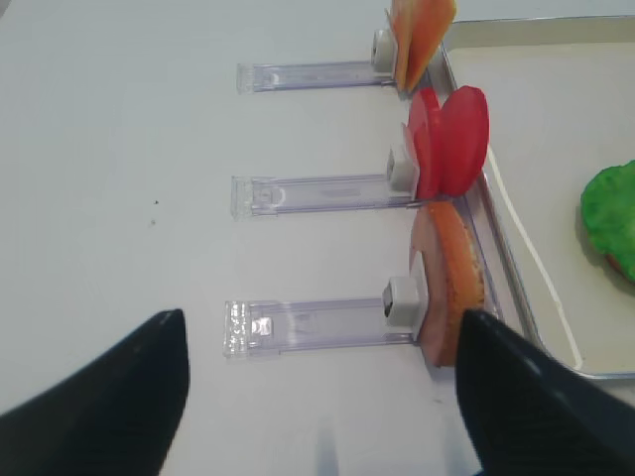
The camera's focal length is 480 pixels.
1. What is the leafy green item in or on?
The pale tray
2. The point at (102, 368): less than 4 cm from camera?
No
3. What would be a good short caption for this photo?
Colourful pieces beside a pale tray
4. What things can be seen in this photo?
There are three clear plastic strips with white blocks, orange, red and brown pieces, a pale tray and a leafy green item on a white surface.
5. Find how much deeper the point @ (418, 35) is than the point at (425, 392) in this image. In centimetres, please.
About 12.1 cm
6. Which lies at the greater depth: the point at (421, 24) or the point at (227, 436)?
The point at (421, 24)
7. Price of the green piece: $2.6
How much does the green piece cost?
The green piece costs $2.6.
